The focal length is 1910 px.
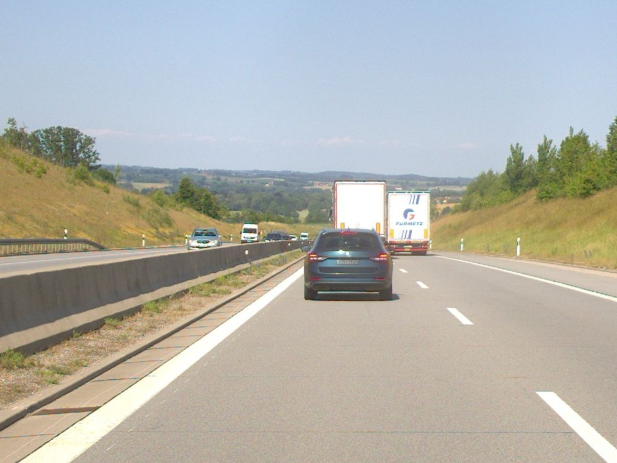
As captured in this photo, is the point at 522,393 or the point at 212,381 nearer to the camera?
the point at 522,393

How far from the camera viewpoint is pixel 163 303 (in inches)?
1249

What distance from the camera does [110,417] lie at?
49.3 ft

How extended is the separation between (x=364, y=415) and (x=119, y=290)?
13.3 metres

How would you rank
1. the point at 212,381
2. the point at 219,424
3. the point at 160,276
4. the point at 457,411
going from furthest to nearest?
the point at 160,276 > the point at 212,381 > the point at 457,411 > the point at 219,424

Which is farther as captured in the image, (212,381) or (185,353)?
(185,353)

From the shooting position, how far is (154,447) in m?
13.0

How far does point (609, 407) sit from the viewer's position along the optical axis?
1587cm

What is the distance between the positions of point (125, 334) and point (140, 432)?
11188mm

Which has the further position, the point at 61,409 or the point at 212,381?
the point at 212,381

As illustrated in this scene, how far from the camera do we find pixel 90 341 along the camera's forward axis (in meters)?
23.2

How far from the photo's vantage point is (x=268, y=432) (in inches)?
551

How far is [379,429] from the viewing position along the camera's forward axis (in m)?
14.1

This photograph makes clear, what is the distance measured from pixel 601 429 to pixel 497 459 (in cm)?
208

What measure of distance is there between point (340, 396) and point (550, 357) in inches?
224

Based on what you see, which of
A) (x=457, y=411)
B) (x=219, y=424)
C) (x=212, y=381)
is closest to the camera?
(x=219, y=424)

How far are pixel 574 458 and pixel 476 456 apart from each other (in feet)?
2.24

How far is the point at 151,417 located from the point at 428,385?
147 inches

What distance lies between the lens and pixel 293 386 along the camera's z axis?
17802 millimetres

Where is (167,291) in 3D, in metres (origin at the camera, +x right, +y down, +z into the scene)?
(-2.46, 1.04, 33.49)

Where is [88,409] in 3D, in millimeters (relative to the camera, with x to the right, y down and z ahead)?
(-1851, 1486, 16154)

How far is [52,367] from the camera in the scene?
19.3 meters

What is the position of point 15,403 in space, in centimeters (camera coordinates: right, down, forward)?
(-242, 141, 1589)
